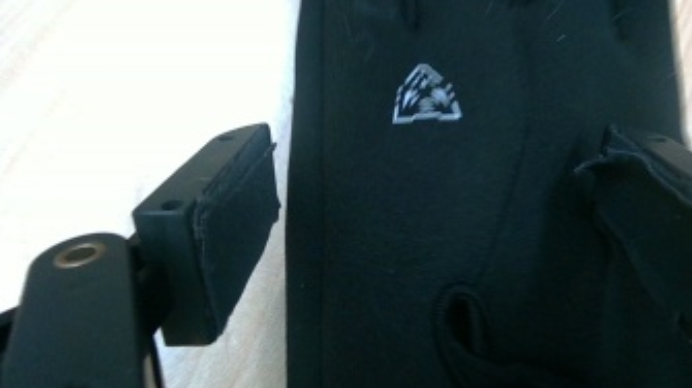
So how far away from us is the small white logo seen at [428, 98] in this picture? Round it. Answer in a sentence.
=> From the look of it, the small white logo seen at [428, 98] is 12 cm from the camera.
